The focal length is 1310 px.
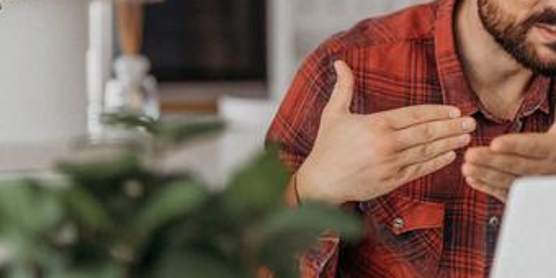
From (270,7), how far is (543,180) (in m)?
5.04

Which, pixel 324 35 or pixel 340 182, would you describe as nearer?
pixel 340 182

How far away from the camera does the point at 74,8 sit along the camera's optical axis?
236 centimetres

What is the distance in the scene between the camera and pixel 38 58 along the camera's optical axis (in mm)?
2294

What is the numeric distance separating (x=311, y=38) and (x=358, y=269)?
14.3 ft

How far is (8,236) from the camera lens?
614 mm

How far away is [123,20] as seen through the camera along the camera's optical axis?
4.36 m

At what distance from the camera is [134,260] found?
0.62 metres

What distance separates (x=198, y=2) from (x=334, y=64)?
13.7ft

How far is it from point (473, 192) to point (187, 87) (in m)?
4.10

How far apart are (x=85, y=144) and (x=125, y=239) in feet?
0.40

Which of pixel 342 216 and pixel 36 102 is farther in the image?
pixel 36 102

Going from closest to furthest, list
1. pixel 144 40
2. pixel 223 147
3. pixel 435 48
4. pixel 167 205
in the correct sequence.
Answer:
pixel 167 205 → pixel 435 48 → pixel 223 147 → pixel 144 40

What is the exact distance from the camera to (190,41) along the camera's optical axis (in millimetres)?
5802

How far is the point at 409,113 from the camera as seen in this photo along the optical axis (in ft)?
4.60

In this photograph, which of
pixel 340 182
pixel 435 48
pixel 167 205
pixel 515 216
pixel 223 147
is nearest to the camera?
pixel 167 205

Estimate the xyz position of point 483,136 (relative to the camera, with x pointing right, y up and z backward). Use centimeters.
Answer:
(28, 0, -178)

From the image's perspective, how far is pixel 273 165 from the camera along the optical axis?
25.3 inches

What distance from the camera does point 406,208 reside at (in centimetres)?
173

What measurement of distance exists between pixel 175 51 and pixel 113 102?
2001 mm

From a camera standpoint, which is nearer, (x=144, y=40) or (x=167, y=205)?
(x=167, y=205)

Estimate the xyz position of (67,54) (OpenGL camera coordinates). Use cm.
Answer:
(-37, 15, -235)

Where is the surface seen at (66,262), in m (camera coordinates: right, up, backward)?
(-0.10, -0.06, -0.61)
